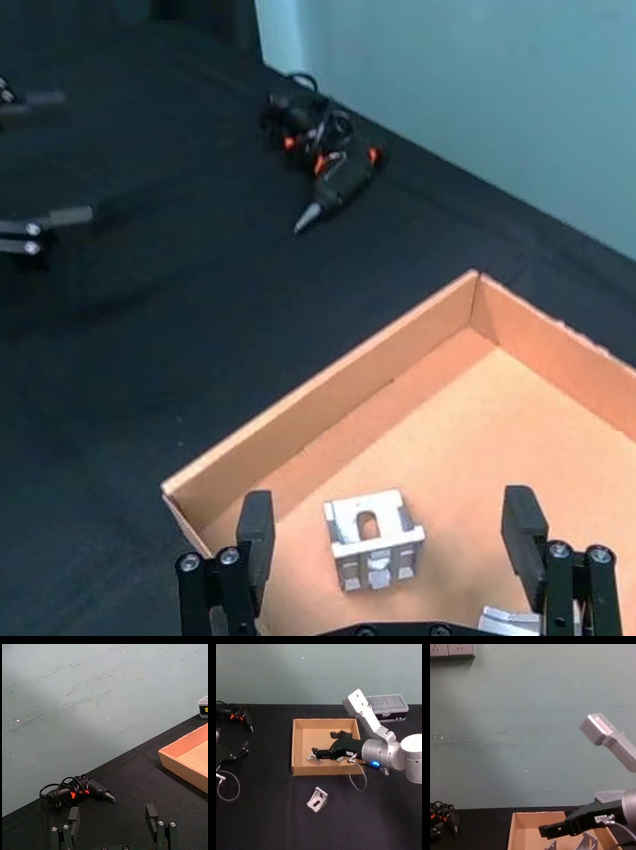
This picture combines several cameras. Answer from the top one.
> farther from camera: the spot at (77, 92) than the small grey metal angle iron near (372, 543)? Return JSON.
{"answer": true}
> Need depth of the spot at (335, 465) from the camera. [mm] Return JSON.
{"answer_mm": 278}
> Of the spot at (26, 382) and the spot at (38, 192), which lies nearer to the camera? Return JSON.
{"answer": "spot at (26, 382)"}
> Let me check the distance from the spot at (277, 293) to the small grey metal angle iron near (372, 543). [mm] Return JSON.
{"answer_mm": 190}
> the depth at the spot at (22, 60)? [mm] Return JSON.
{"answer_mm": 623}
